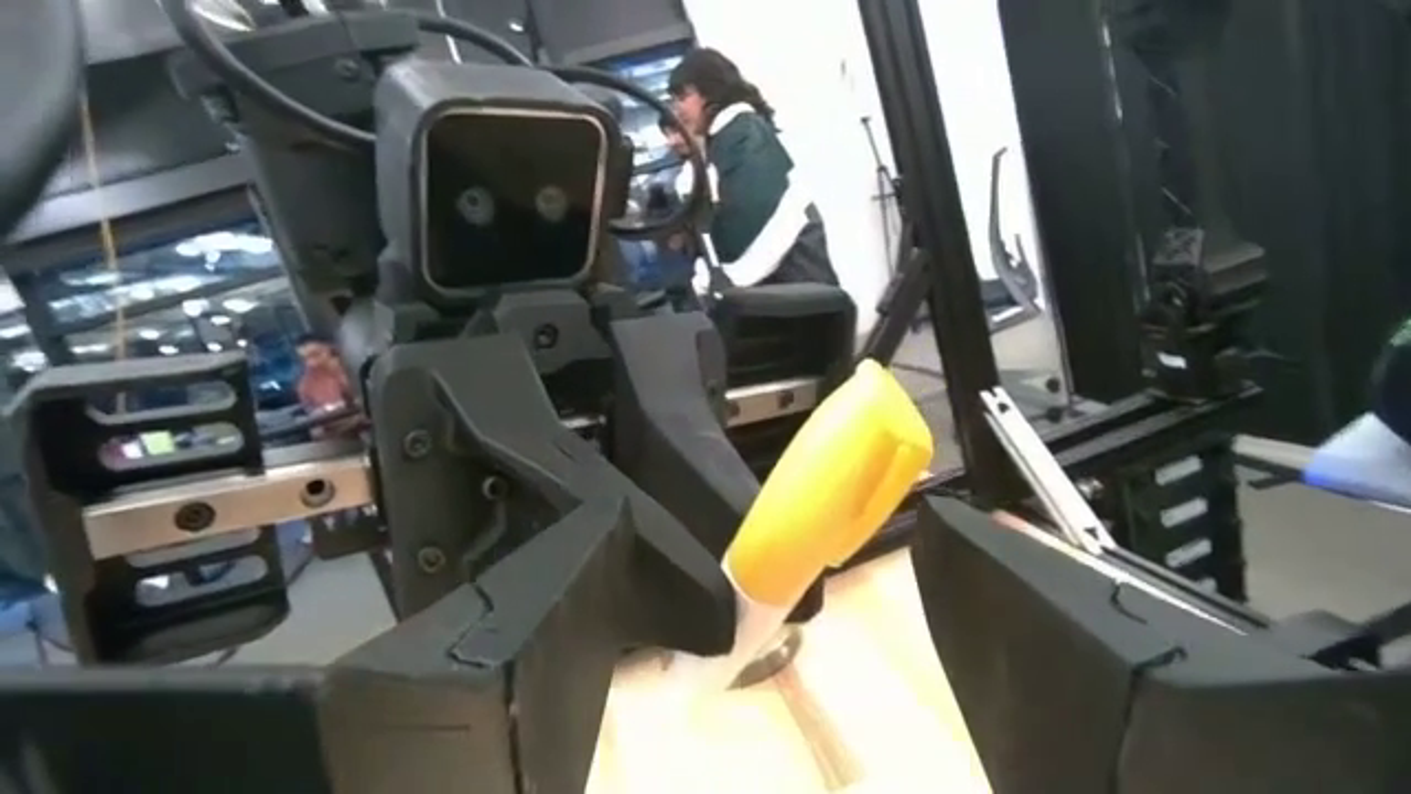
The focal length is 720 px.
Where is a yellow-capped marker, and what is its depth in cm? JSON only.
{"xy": [849, 466], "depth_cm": 8.1}
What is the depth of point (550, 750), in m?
0.071
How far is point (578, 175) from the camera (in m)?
0.166
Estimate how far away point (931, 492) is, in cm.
64.7
